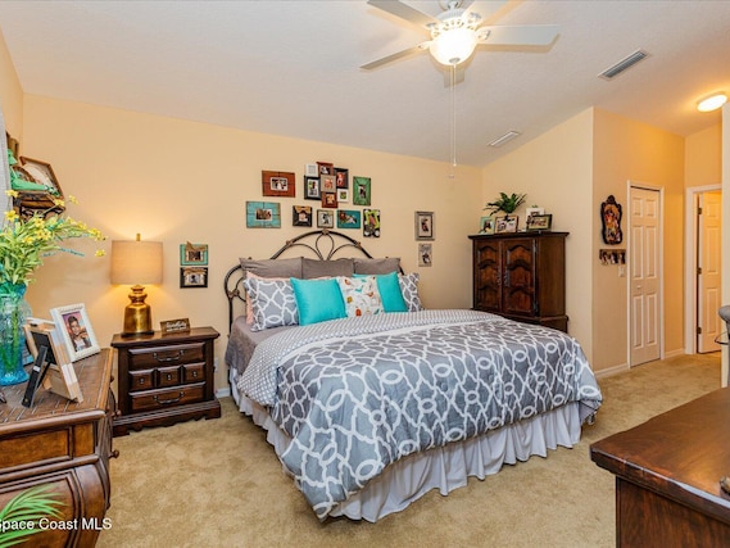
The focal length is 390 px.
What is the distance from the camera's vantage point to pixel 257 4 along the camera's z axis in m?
2.24

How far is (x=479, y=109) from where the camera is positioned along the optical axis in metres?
3.72

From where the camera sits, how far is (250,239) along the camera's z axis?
3.65 metres

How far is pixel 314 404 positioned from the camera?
5.79 feet

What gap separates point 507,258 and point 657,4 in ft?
7.67

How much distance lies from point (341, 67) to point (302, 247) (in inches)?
66.3

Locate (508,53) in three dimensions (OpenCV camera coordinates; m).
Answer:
(1.08, -1.66, 2.99)

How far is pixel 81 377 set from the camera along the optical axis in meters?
1.41

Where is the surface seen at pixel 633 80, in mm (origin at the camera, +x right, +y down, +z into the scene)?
(2406, -1743, 3606)

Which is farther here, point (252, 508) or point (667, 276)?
point (667, 276)

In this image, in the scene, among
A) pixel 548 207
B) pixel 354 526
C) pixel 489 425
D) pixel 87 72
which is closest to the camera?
pixel 354 526

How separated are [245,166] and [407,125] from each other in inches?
63.5

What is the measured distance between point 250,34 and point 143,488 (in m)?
2.76

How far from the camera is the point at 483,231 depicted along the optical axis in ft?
15.8

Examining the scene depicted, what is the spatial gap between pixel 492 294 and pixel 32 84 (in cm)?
449

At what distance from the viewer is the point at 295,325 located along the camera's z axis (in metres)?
3.05

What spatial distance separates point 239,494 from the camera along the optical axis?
2.06m

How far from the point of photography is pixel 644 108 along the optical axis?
4.18 metres

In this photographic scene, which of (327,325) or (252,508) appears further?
(327,325)

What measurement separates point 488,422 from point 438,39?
80.5 inches

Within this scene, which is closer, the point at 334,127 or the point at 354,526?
the point at 354,526

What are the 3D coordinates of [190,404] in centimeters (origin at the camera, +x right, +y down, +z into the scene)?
(-135, 101, 296)

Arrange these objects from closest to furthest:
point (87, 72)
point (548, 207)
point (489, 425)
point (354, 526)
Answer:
point (354, 526), point (489, 425), point (87, 72), point (548, 207)
